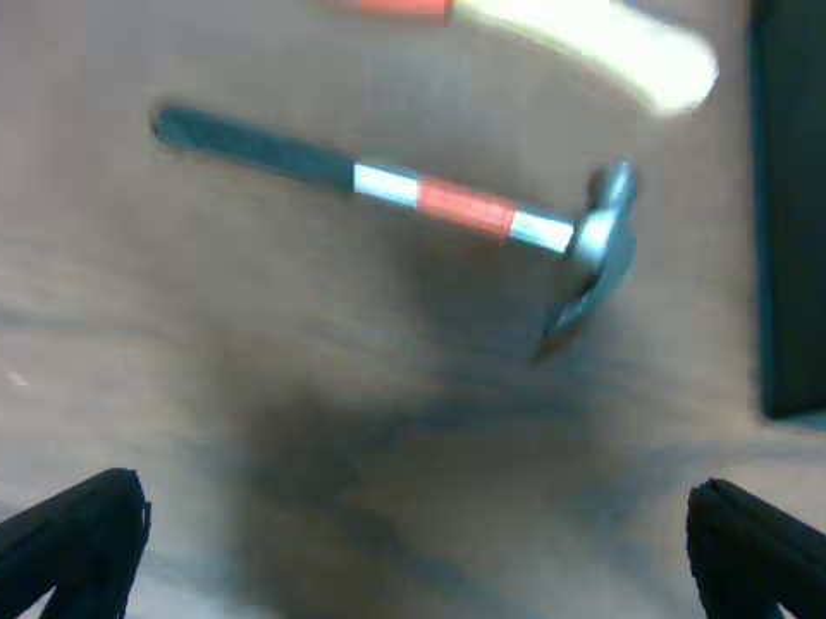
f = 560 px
### pointing at the hammer near (591, 241): required horizontal and vertical move
In centimetres, please. Just the number. Count left and down as positive.
-5.9, -0.9

### What advance is still needed to bring the fingertips level with the hammer near (591, 241), in centimetres? Just the number.
11.2

